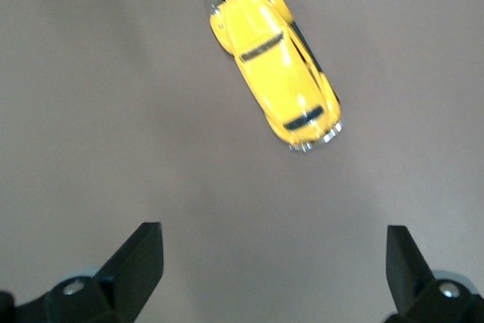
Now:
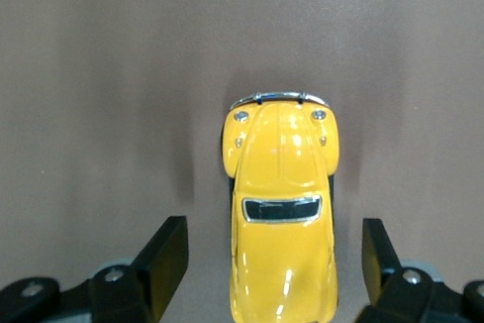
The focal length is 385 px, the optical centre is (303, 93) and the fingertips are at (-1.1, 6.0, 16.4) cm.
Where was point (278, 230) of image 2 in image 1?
[265, 57]
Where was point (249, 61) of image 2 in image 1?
out of view
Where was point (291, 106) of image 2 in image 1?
out of view
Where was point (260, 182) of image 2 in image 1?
[244, 41]
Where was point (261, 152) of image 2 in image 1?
[236, 24]
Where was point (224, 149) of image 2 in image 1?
[216, 36]
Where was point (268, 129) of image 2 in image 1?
[234, 9]
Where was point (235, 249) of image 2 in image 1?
[250, 87]
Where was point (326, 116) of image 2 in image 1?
out of view
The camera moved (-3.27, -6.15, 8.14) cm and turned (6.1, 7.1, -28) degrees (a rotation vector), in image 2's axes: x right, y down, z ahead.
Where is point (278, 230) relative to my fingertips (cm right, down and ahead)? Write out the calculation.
In image 1: (265, 57)
Lens distortion: small
Corrected for the turn = (265, 57) rotated by (-6.1, -7.1, 28) degrees = (230, 71)
Shift in y = 71 - 230 = -159 px
Pixels from centre = 71 - 93 = -22 px
Depth = (focal length * move down - pixels from centre * move ahead) / shift = (385 * (-6.15) - (-22) * 8.14) / (-159) = (-2367.75 - (-179.08)) / (-159) = -2188.67 / (-159) = 13.8 cm
Right of the camera = (x - centre x) * depth / focal length = (278 - 303) * 13.8 / 385 = -0.9 cm
Down from the camera = (y - centre y) * depth / focal length = (230 - 93) * 13.8 / 385 = 4.9 cm
From the fingertips = (right, down, depth) - fingertips = (-0.9, 4.9, 13.8) - (-1.1, 6.0, 16.4) = (0.2, -1.1, -2.6) cm
Would closing now pinch that exact spot? maybe
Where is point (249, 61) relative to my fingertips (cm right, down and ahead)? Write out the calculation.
In image 1: out of view, so can't triangulate
Depth ~ 16.6 cm
Right of the camera = (x - centre x) * depth / focal length = (249 - 303) * 16.6 / 385 = -2.3 cm
Down from the camera = (y - centre y) * depth / focal length = (61 - 93) * 16.6 / 385 = -1.4 cm
From the fingertips = (right, down, depth) - fingertips = (-2.3, -1.4, 16.6) - (-1.1, 6.0, 16.4) = (-1.2, -7.4, 0.2) cm
Would closing now pinch that exact spot? no
